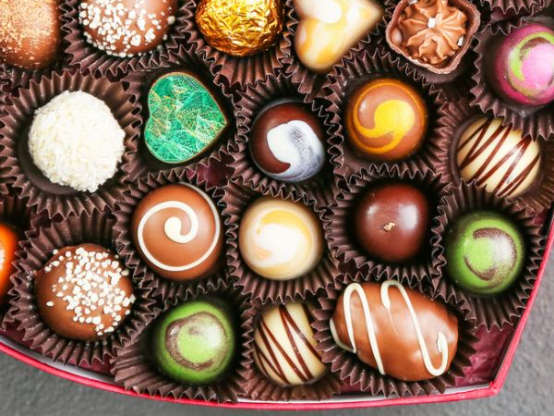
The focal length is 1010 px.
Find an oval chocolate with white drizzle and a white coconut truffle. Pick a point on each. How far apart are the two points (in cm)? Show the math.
Oval chocolate with white drizzle: pixel (395, 330), depth ≈ 29.5 cm
White coconut truffle: pixel (77, 140), depth ≈ 29.3 cm
Offset in the image plane ≈ 10.8 cm
Depth offset = 29.5 − 29.3 = 0.2 cm
Straight-line distance = √(offset in the image plane² + depth offset²) = √(10.8² + 0.2²) = 10.8 cm
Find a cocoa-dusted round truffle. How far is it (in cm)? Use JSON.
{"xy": [20, 17], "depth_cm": 29.7}
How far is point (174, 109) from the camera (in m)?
0.303
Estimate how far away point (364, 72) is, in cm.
31.1
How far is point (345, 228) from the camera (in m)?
0.312
